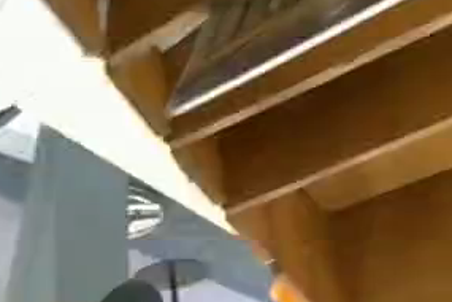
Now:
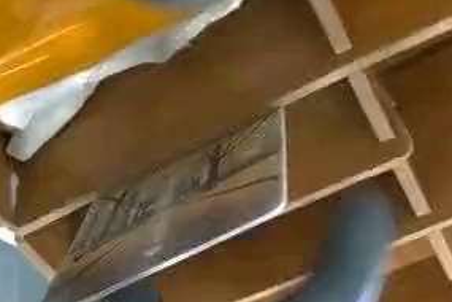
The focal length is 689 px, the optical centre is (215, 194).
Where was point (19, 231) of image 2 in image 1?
[113, 58]
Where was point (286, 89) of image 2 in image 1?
out of view
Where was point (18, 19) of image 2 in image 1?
out of view
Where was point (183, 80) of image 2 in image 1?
out of view
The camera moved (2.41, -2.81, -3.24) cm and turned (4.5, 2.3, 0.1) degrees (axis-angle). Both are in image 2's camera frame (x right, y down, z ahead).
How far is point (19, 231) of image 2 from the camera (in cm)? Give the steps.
Same point in image 1: (113, 58)
Lens distortion: small
With the camera's turn undone = (113, 58) rotated by (-4.5, -2.3, -0.1) degrees = (86, 113)
Disparity in y = 113 − 231 = -118 px
Pixels from centre = 113 − 194 = -81 px
Depth = (focal length × move down − pixels from centre × move ahead) ÷ disparity = (689 × (-2.81) − (-81) × (-3.24)) ÷ (-118) = (-1936.09 − 262.44) ÷ (-118) = -2198.53 ÷ (-118) = 18.6 cm
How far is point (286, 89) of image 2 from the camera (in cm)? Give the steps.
Same point in image 1: out of view, so can't triangulate
Depth ≈ 15.8 cm
